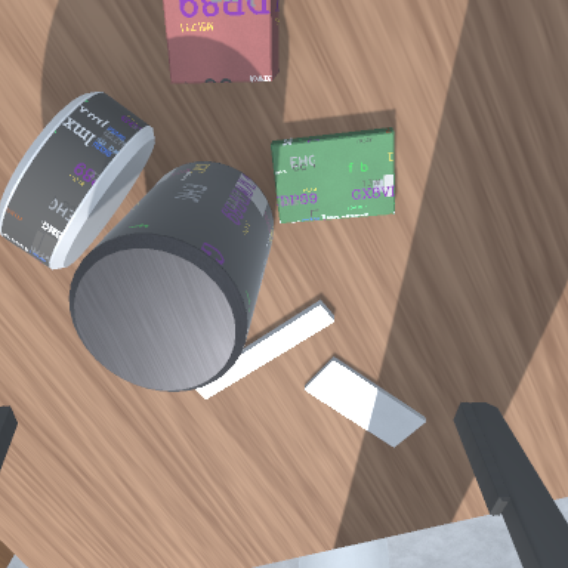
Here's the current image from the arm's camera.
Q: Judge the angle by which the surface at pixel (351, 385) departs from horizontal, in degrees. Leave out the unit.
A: 0
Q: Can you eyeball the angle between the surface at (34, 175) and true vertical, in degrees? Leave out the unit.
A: 72
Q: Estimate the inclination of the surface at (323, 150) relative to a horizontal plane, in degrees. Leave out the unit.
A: 0
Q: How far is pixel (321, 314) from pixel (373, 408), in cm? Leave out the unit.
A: 7.9
